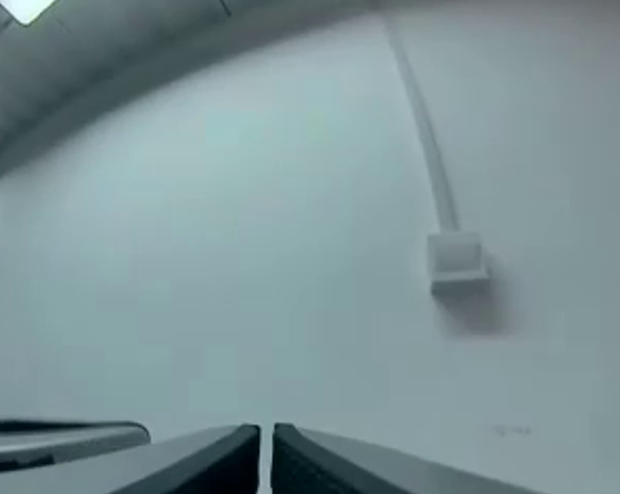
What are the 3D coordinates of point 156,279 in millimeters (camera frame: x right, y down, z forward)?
(-356, 72, 676)

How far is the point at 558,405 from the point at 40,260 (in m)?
1.416

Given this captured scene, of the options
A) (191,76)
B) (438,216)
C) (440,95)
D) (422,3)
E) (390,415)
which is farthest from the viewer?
(191,76)

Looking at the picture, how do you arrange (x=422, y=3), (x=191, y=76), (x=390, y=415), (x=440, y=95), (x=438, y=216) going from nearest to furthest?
(x=390, y=415), (x=438, y=216), (x=440, y=95), (x=422, y=3), (x=191, y=76)

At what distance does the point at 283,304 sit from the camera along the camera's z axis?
0.560m

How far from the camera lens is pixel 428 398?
1.412 ft

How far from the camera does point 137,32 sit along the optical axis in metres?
1.199

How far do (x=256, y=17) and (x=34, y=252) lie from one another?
1.234 meters

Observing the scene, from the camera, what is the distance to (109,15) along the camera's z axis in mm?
1098

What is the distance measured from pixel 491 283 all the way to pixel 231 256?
48.3 centimetres

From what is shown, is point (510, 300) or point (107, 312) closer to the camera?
point (510, 300)

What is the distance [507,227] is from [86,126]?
5.156 feet

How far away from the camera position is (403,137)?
2.116 feet

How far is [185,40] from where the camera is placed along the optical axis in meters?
1.216

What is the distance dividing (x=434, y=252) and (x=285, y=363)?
0.302 meters

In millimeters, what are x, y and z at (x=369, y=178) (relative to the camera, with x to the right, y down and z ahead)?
(118, -135, 623)

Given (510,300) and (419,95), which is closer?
(510,300)

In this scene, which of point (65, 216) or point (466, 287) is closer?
point (466, 287)

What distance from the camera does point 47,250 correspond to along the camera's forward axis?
0.895 metres

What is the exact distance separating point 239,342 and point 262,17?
118.1 centimetres

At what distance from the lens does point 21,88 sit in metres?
1.284

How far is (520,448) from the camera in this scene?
0.362 metres

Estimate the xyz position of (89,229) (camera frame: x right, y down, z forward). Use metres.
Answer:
(-0.684, -0.067, 0.850)
